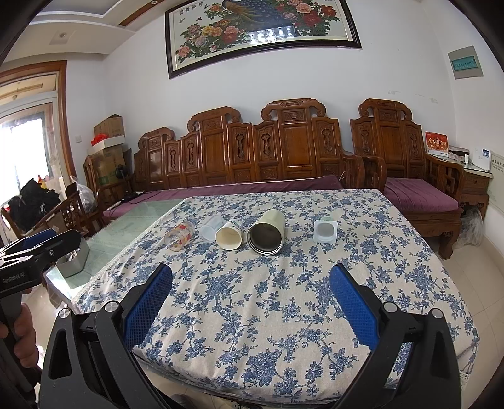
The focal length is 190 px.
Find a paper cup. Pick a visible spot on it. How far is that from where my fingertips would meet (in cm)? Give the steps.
Where the fingertips would meet: pixel (252, 265), depth ≈ 12.9 cm
Paper cup: pixel (228, 238), depth ≈ 53.2 cm
Forward = object depth − fingertip depth = 53.2 − 12.9 = 40.3 cm
Right of the fingertips ≈ -6.3 cm
Down from the fingertips ≈ 3.5 cm
Total distance = √(forward² + right² + down²) = √(40.3² + (-6.3)² + 3.5²) = 40.9 cm
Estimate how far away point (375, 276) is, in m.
0.345
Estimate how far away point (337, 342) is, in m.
0.236
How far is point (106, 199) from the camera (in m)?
1.591
